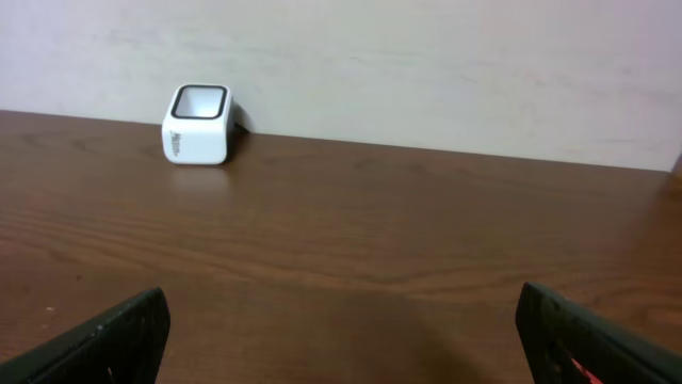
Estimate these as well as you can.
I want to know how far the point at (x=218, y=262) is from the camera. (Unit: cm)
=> It's roughly 33.7 cm from the lens.
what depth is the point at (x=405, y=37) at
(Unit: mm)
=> It's 508 mm away.
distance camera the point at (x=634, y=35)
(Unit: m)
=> Looks like 0.504 m.
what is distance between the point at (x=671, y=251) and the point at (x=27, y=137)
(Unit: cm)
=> approx 90.8 cm
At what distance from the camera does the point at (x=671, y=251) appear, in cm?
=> That's 40.0 cm.
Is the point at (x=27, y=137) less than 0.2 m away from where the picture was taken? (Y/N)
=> N.
